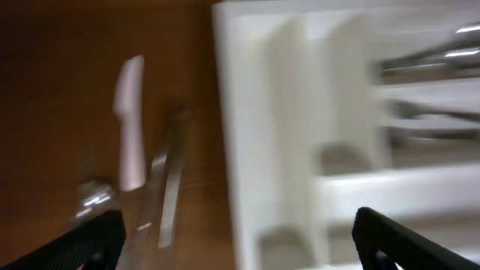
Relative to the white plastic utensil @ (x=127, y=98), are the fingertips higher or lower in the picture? lower
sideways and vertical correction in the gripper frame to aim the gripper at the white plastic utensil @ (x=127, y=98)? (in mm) left: 152 mm, then down: 27 mm
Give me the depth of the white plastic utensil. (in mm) 326 mm
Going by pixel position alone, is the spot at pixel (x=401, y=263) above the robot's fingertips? no
